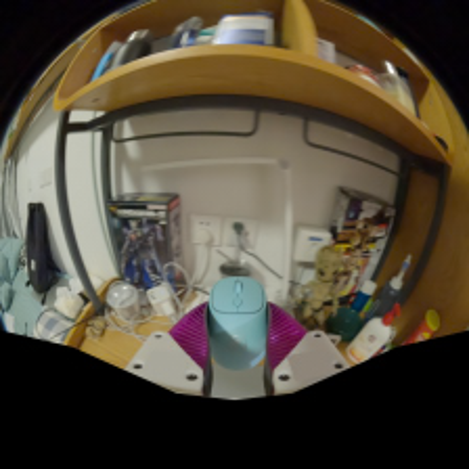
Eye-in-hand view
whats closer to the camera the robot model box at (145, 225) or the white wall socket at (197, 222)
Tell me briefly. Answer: The robot model box is closer to the camera.
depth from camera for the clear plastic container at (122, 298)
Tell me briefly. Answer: I'd estimate 389 mm.
